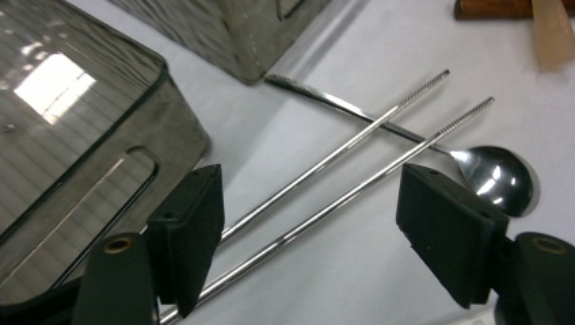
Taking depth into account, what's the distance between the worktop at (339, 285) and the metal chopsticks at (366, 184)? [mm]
60

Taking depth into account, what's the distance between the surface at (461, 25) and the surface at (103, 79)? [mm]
268

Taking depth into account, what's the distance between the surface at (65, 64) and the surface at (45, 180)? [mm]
94

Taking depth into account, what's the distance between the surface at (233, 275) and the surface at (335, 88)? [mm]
137

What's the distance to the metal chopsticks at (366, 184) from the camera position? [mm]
179

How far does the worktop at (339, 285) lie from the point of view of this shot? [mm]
161

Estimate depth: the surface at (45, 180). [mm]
190

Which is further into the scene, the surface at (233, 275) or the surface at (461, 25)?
surface at (461, 25)

